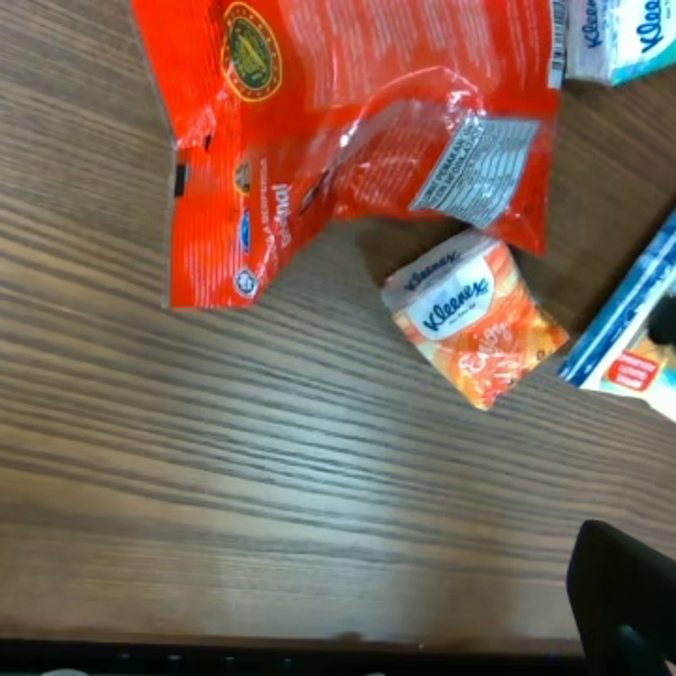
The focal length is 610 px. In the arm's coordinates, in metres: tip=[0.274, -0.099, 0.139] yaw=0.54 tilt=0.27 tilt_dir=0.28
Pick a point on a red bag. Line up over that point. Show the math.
Red bag: pixel (342, 130)
Spot straight below the gripper: (157, 227)
Error right in the picture ~ 0.053 m
Error up in the picture ~ 0.042 m
Picture right, in the arm's axes = (cos(yaw), sin(yaw)) = (cos(0.54), sin(0.54)) = (0.858, 0.514)
Picture up, in the arm's axes = (-sin(yaw), cos(yaw)) = (-0.514, 0.858)
Move = error right * picture right + error up * picture up = 0.053 * (0.858, 0.514) + 0.042 * (-0.514, 0.858) = (0.024, 0.063) m
Target = tip + move = (0.274, -0.099) + (0.024, 0.063) = (0.298, -0.036) m
Distance to move = sqrt(0.024**2 + 0.063**2) = 0.067 m
Lined up before the move (within 0.02 m)? 0.067 >= 0.02, so no
